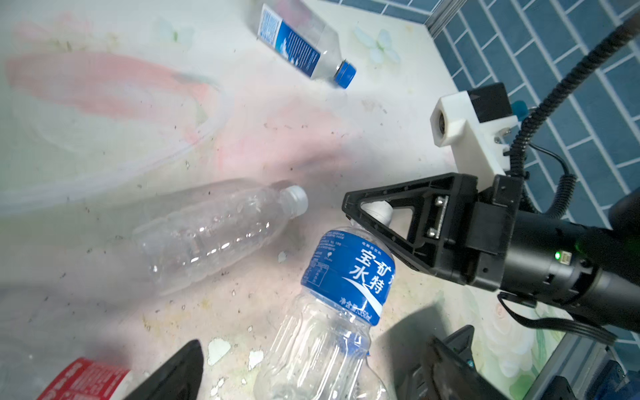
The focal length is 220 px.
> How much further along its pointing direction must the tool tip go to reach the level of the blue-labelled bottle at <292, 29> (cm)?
30.6 centimeters
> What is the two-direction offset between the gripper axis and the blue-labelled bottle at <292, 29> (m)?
left: 0.021 meters, up: 0.163 meters
